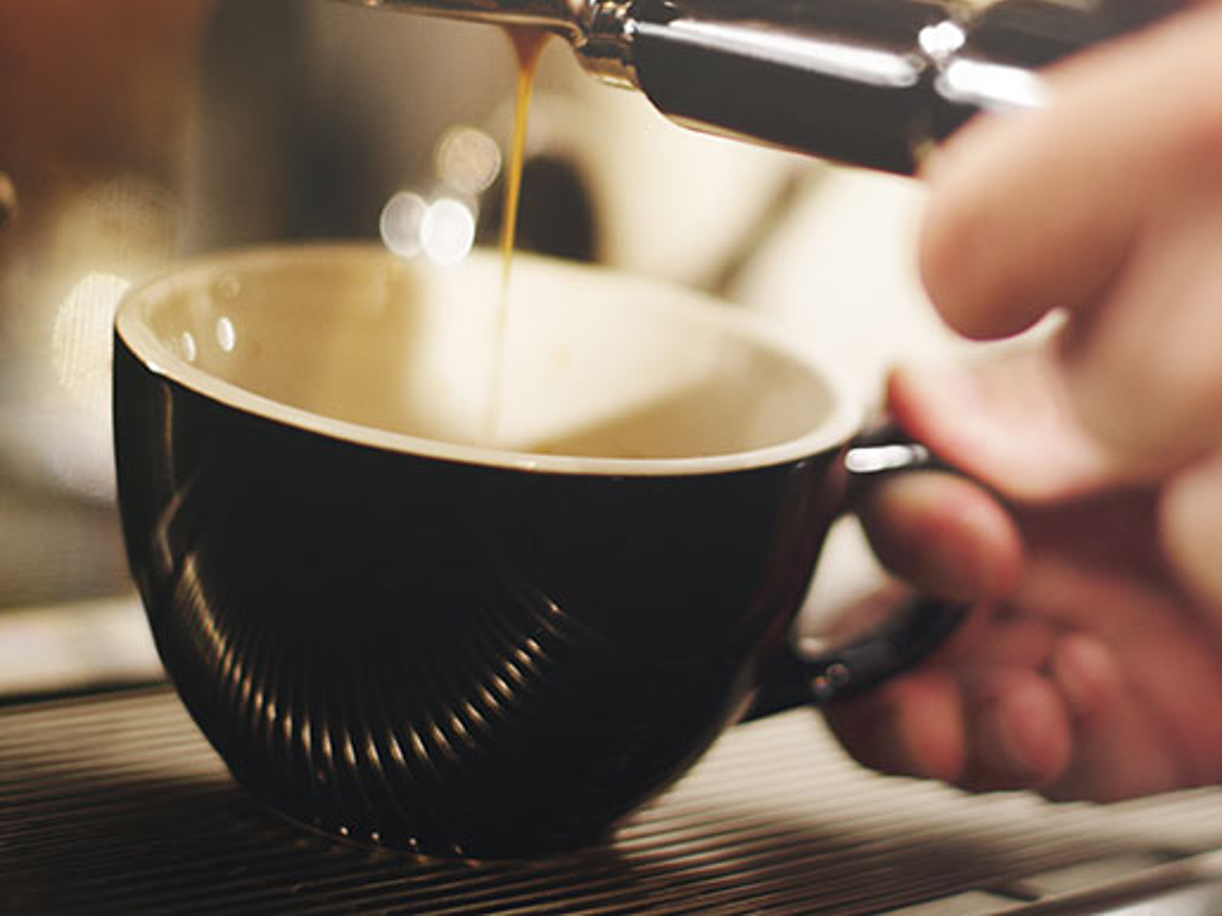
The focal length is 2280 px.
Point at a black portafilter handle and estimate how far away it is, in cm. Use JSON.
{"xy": [848, 55], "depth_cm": 25.9}
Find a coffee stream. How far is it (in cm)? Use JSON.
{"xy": [513, 183], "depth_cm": 34.8}
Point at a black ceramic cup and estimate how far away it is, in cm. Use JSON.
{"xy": [478, 532], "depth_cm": 28.3}
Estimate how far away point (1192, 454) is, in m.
0.24
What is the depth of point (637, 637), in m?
0.30
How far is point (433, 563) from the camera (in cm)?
28.4
